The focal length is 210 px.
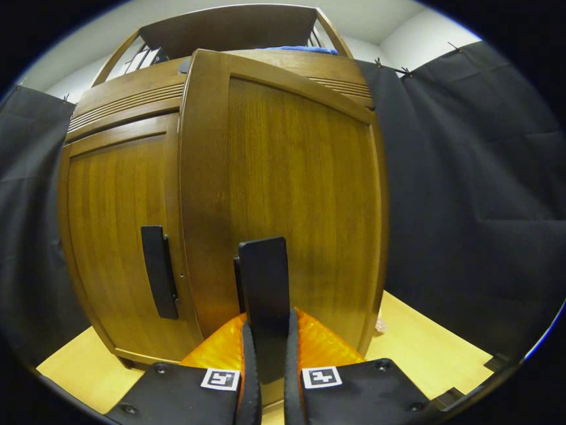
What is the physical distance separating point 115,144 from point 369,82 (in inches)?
49.26

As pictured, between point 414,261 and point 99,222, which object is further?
point 414,261

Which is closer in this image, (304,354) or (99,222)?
(304,354)

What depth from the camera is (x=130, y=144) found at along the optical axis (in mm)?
236

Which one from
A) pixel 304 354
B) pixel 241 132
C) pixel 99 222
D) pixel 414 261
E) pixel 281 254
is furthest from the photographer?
pixel 414 261

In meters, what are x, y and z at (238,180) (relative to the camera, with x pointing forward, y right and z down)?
(0.144, -0.031, -0.026)

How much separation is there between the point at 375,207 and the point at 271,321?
0.816 ft

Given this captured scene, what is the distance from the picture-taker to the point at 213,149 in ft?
0.427

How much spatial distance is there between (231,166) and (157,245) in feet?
0.515

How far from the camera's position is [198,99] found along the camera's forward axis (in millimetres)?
120

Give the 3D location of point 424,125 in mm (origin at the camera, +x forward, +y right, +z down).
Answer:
(891, 820, -570)

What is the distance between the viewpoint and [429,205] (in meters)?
0.921

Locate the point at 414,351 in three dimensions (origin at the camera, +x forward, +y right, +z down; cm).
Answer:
(36.7, 38.2, 42.9)

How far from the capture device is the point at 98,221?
228 mm

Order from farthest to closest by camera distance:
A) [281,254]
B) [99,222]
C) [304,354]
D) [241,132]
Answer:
[99,222] > [241,132] > [281,254] > [304,354]

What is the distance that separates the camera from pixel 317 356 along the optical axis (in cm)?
7.4

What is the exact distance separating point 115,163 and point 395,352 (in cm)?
79.3

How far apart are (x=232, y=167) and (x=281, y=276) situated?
90 mm

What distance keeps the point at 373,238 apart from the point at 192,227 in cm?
25.9

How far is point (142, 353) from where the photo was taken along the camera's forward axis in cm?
25.1

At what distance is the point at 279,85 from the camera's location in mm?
157

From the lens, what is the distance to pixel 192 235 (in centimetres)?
12.5

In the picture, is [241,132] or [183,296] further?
[183,296]
